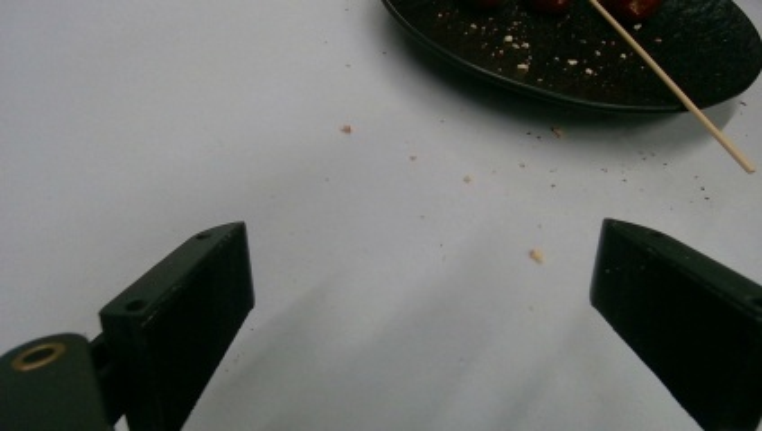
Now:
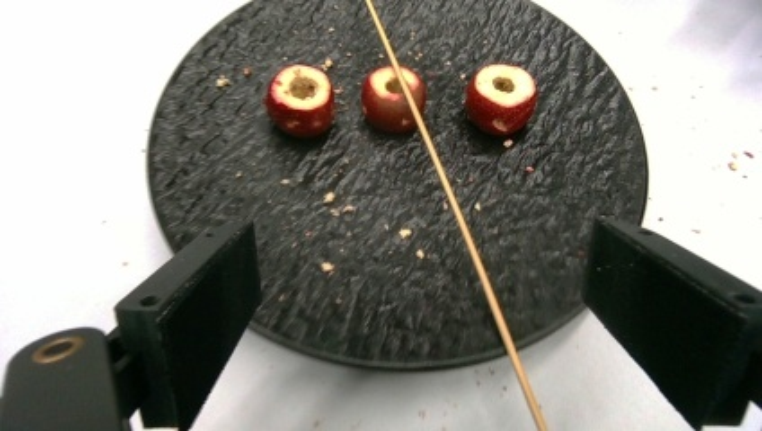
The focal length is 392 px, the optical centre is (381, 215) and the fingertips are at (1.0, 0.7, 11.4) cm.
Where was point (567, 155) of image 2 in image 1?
[686, 34]
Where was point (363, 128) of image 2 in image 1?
[524, 8]
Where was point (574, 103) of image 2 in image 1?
[685, 6]
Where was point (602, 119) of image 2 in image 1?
[713, 14]
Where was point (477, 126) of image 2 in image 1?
[616, 8]
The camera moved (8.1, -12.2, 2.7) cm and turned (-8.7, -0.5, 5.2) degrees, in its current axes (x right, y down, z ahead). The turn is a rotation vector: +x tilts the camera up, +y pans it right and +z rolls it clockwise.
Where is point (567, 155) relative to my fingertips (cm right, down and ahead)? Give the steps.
Match in image 1: (686, 34)
Lens distortion: small
Without the rotation = (686, 34) rotated by (8.7, 0.5, -5.2) degrees = (699, -77)
Shift in y = -77 - 155 = -232 px
Pixels from centre = -77 - 215 = -292 px
Depth = (focal length * move down - pixels from centre * move ahead) / shift = (392 * (-12.2) - (-292) * 2.7) / (-232) = (-4782.4 - (-788.4)) / (-232) = -3994 / (-232) = 17.2 cm
Right of the camera = (x - centre x) * depth / focal length = (567 - 381) * 17.2 / 392 = 8.2 cm
Down from the camera = (y - centre y) * depth / focal length = (155 - 215) * 17.2 / 392 = -2.6 cm
Offset = (right, down, depth) - fingertips = (8.2, -2.6, 17.2) - (1.0, 0.7, 11.4) = (7.2, -3.3, 5.8) cm
Between the fingers? no
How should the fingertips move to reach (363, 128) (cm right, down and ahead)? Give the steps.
Match in image 1: (524, 8)
Lens distortion: small
Without the rotation = (524, 8) rotated by (8.7, 0.5, -5.2) degrees = (519, -91)
Shift in y = -91 - 128 = -219 px
Pixels from centre = -91 - 215 = -306 px
Depth = (focal length * move down - pixels from centre * move ahead) / shift = (392 * (-12.2) - (-306) * 2.7) / (-219) = (-4782.4 - (-826.2)) / (-219) = -3956.2 / (-219) = 18.1 cm
Right of the camera = (x - centre x) * depth / focal length = (363 - 381) * 18.1 / 392 = -0.8 cm
Down from the camera = (y - centre y) * depth / focal length = (128 - 215) * 18.1 / 392 = -4.0 cm
Offset = (right, down, depth) - fingertips = (-0.8, -4.0, 18.1) - (1.0, 0.7, 11.4) = (-1.8, -4.7, 6.7) cm
Between the fingers? no
